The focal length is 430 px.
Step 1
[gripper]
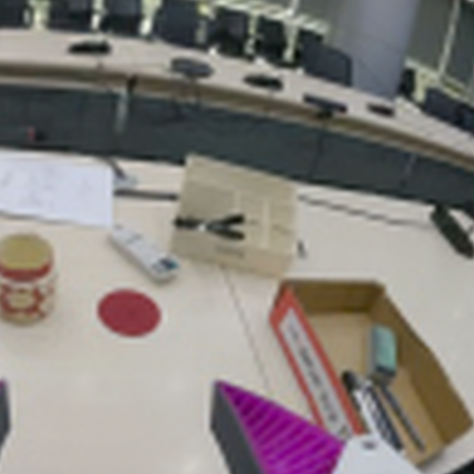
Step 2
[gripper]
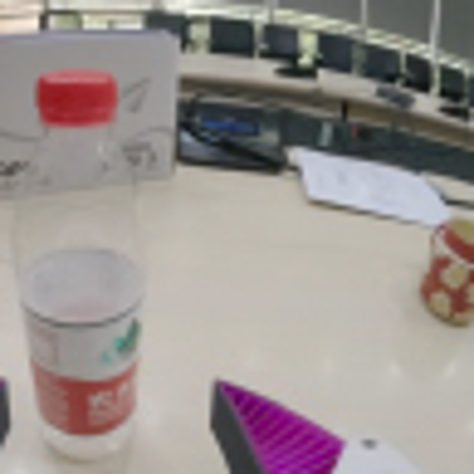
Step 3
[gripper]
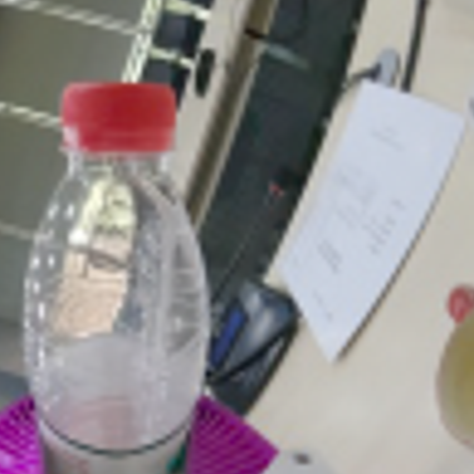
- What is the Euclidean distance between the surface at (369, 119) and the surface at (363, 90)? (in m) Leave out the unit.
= 0.05
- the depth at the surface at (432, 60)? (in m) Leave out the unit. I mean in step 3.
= 0.42
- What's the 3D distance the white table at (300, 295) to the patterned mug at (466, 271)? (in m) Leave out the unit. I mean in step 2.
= 0.19
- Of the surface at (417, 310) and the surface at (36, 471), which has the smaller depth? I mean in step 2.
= surface at (36, 471)
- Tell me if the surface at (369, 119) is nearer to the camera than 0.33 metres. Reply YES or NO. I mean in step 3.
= NO
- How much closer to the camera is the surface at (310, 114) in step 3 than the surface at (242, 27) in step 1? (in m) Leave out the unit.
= 3.24
